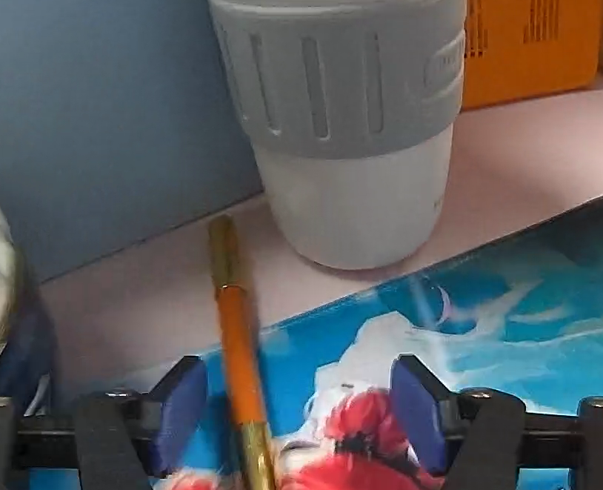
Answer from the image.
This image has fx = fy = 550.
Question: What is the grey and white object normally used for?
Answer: It is normally used for holding drinks.

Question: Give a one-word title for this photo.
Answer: Desktop

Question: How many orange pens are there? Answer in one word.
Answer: One

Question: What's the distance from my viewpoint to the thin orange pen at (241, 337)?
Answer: about 17.5 cm

